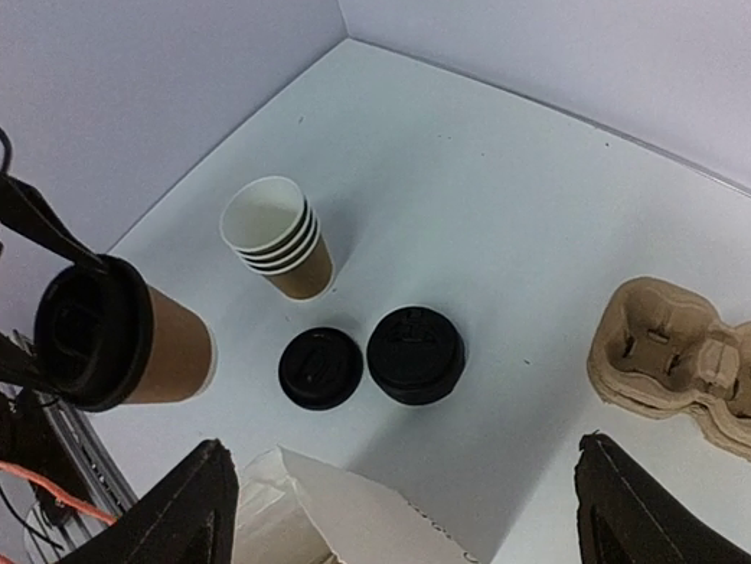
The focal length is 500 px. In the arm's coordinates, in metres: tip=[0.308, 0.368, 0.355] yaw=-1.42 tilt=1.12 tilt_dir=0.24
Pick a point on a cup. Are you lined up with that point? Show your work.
Cup: at (127, 336)
Spot straight below the gripper: (483, 523)
Error right in the image ≈ -0.157 m
Error up in the image ≈ 0.072 m
Image right, in the arm's axes = (cos(yaw), sin(yaw)) = (cos(-1.42), sin(-1.42)) = (0.150, -0.989)
Image up, in the arm's axes = (-sin(yaw), cos(yaw)) = (0.989, 0.150)
Move = error right × image right + error up × image up = -0.157 × (0.150, -0.989) + 0.072 × (0.989, 0.150) = (0.048, 0.166) m
Goal = tip + move = (0.308, 0.368) + (0.048, 0.166) = (0.356, 0.534) m
Length of the move = √(0.048² + 0.166²) = 0.173 m
Lined up (within 0.02 m)? 0.173 ≥ 0.02, so no
